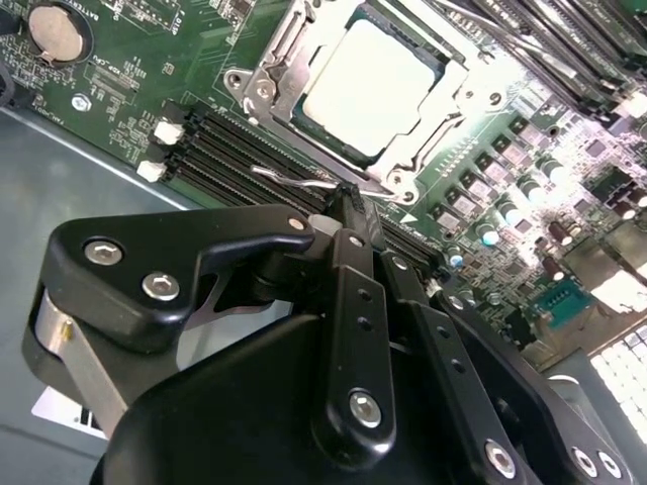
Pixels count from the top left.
what is distance of pixel x=435, y=284 to the camera
(1) 315 mm (2) 206 mm
-> (2)
what is distance of pixel x=407, y=421 to the camera
(1) 45 mm (2) 208 mm (3) 75 mm (4) 125 mm
-> (3)
what is distance of the green motherboard @ x=122, y=91 to the camera
(1) 112 mm (2) 173 mm
-> (2)
what is distance of pixel x=372, y=279 to the camera
(1) 59 mm (2) 105 mm (3) 185 mm (4) 33 mm
-> (2)
